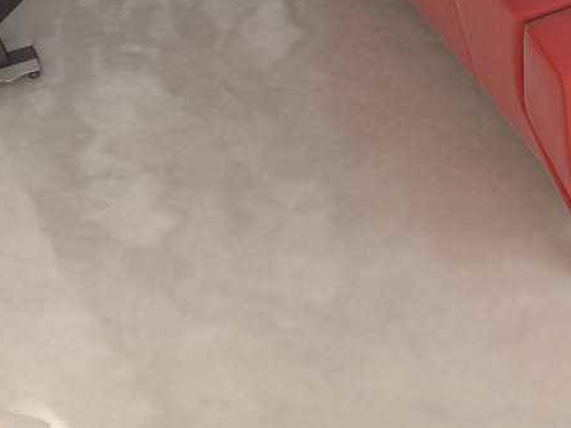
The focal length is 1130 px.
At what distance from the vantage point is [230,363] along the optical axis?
9.33ft

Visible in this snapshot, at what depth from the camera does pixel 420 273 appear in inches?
116

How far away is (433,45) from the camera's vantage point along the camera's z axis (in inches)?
139

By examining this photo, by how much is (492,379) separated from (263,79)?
1.32 meters

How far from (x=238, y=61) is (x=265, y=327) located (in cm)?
106

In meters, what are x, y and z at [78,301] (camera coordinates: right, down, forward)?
(-0.54, 0.23, 3.06)

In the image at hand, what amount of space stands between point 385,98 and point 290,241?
0.61 m

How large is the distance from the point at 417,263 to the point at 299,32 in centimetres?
105

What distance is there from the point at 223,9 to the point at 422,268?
1.31 metres

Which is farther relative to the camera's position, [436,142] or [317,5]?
[317,5]

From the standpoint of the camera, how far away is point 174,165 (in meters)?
3.36

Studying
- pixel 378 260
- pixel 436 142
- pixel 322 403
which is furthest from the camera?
pixel 436 142

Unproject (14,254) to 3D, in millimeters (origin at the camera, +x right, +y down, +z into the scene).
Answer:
(-736, 116, 3216)

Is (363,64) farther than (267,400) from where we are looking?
Yes

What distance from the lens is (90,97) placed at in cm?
362

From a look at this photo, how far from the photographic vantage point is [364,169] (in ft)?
10.6

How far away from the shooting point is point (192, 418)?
108 inches

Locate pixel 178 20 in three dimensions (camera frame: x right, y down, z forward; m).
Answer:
(-0.34, -0.63, 3.81)

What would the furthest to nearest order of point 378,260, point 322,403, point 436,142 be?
point 436,142, point 378,260, point 322,403

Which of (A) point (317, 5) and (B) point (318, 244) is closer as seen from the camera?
(B) point (318, 244)

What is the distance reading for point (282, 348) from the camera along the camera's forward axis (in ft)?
9.34

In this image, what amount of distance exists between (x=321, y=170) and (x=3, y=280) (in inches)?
36.0

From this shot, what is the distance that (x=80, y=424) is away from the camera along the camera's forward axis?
9.17ft
